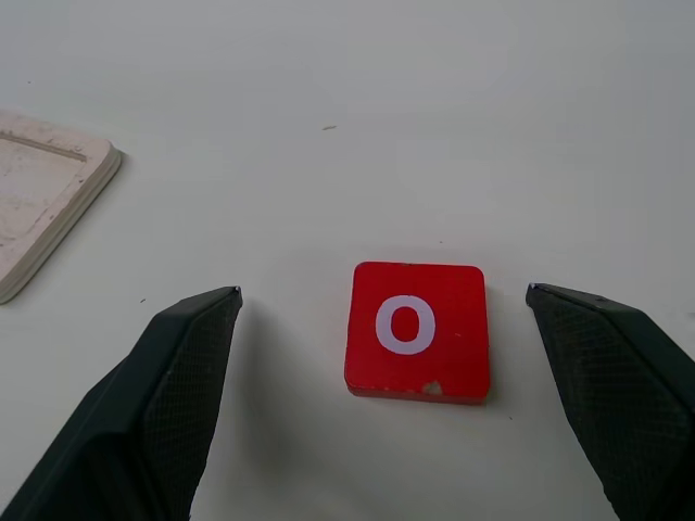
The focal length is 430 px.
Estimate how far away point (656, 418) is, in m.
0.061
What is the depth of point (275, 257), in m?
0.124
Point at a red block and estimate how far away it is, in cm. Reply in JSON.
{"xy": [418, 315], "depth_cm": 10.3}
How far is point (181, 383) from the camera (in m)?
0.067
